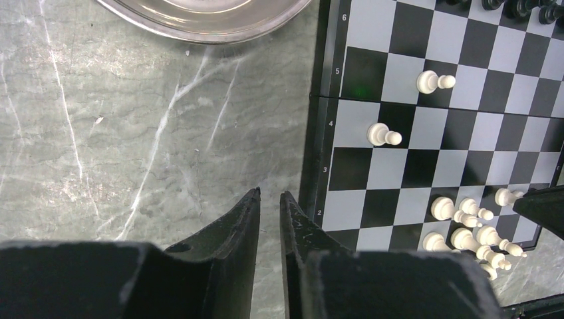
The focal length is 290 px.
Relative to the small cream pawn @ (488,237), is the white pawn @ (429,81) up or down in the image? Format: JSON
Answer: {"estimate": "up"}
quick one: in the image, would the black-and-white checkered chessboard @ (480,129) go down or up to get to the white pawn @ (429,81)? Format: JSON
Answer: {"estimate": "up"}
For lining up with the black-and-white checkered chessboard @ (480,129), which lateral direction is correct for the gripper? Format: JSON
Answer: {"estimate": "right"}
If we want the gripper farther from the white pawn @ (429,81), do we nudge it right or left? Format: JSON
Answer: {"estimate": "left"}
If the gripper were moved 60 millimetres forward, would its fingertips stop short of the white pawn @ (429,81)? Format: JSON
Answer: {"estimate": true}
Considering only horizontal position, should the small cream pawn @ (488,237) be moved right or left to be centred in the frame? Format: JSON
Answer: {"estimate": "left"}
